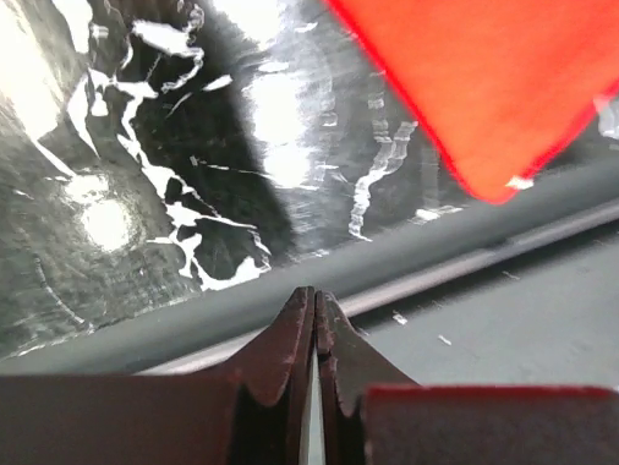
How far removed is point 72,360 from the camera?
161 millimetres

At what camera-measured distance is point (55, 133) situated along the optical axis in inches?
4.91

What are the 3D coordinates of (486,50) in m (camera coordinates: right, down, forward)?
(0.054, -0.055, 0.143)

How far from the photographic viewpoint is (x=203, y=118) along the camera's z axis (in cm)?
13.3

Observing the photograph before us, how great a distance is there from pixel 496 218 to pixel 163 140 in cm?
12.5

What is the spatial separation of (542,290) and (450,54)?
122 millimetres

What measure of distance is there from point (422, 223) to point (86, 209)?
0.111 metres

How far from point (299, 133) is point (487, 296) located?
11.4 centimetres

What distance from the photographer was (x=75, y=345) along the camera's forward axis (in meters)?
0.158

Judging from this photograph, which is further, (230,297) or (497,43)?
(230,297)

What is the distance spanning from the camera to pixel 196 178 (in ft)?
0.464

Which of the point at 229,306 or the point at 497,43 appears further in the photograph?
the point at 229,306

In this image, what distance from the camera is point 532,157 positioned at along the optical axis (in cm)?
16.9

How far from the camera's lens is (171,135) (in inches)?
5.24

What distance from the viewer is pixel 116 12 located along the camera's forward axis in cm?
11.5

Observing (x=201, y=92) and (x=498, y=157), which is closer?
(x=201, y=92)

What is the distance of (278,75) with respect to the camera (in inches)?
5.25

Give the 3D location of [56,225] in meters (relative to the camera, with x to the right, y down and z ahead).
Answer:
(-0.072, -0.002, 0.137)

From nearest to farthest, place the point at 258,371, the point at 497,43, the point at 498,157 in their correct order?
the point at 258,371 < the point at 497,43 < the point at 498,157

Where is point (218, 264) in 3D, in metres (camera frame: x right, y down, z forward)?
(-0.030, 0.011, 0.158)

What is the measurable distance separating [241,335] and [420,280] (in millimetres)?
73

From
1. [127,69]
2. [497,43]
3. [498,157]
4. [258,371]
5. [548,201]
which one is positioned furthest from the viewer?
[548,201]

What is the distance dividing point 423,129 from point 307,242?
5.4cm
